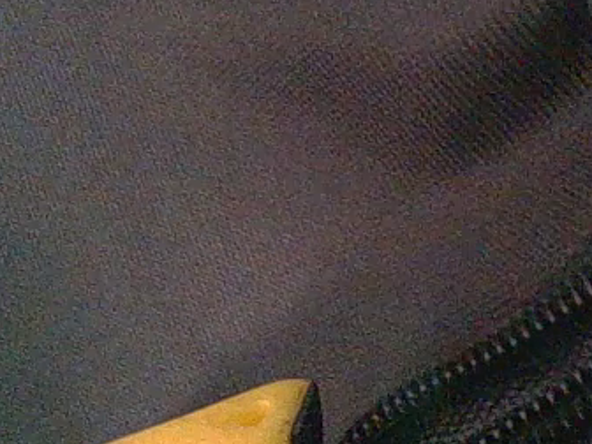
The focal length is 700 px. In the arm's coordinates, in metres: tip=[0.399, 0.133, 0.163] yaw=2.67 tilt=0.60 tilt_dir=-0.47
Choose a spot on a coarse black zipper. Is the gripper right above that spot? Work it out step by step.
Coarse black zipper: at (480, 427)
Where the gripper would land: (396, 413)
Gap right in the picture ≈ 0.016 m
Gap up in the picture ≈ 0.013 m, after correcting for the viewing angle (in raw pixels, the point is below the landing spot)
Picture right, in the arm's axes = (cos(yaw), sin(yaw)) = (cos(2.67), sin(2.67)) = (-0.891, 0.454)
Picture up, in the arm's axes = (-sin(yaw), cos(yaw)) = (-0.454, -0.891)
Move = gap right × picture right + gap up × picture up = 0.016 × (-0.891, 0.454) + 0.013 × (-0.454, -0.891) = (-0.020, -0.004) m
Goal = tip + move = (0.399, 0.133) + (-0.020, -0.004) = (0.379, 0.129) m
Distance to move = √((-0.020)² + (-0.004)²) = 0.02040 m
Lined up (within 0.02 m)? 0.02040 ≥ 0.02, so no
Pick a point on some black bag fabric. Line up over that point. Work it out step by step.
Black bag fabric: at (259, 48)
Where the gripper would land: (396, 413)
Gap right in the picture ≈ -0.085 m
Gap up in the picture ≈ 0.019 m
Picture right, in the arm's axes = (cos(yaw), sin(yaw)) = (cos(2.67), sin(2.67)) = (-0.891, 0.454)
Picture up, in the arm's axes = (-sin(yaw), cos(yaw)) = (-0.454, -0.891)
Move = gap right × picture right + gap up × picture up = -0.085 × (-0.891, 0.454) + 0.019 × (-0.454, -0.891) = (0.067, -0.056) m
Goal = tip + move = (0.399, 0.133) + (0.067, -0.056) = (0.466, 0.077) m
Distance to move = √(0.067² + (-0.056)²) = 0.087 m
Lined up to begin with (within 0.02 m)? 0.087 ≥ 0.02, so no
